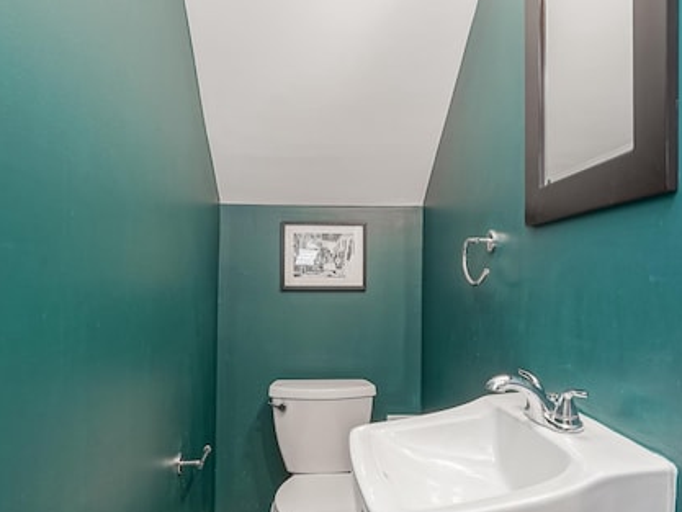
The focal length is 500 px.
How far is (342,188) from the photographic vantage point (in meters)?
2.33

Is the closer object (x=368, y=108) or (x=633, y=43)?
(x=633, y=43)

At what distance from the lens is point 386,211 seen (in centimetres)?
243

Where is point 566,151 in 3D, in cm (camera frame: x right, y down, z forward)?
(47, -22, 100)

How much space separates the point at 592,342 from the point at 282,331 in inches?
66.4

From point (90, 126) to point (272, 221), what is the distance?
144 centimetres

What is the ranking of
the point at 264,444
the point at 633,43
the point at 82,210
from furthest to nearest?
the point at 264,444, the point at 82,210, the point at 633,43

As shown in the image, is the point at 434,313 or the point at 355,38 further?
the point at 434,313

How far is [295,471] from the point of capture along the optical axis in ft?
6.87

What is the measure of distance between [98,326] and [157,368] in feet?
1.35

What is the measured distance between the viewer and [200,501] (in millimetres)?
1993

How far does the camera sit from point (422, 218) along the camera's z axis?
241 cm

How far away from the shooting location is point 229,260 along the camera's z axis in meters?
2.42

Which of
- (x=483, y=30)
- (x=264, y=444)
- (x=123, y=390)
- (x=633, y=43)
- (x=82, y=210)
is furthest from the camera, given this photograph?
(x=264, y=444)

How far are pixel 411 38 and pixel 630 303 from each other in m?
1.32

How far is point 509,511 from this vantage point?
64cm

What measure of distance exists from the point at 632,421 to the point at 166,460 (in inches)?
49.0

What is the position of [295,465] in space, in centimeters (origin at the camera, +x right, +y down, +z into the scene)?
(-19, 89, 210)

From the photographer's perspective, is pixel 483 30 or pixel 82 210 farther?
pixel 483 30

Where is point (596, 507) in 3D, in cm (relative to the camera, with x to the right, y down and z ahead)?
(35, 35, 64)

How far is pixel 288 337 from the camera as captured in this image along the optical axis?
239 cm

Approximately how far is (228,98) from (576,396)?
63.7 inches

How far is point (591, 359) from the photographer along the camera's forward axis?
895mm
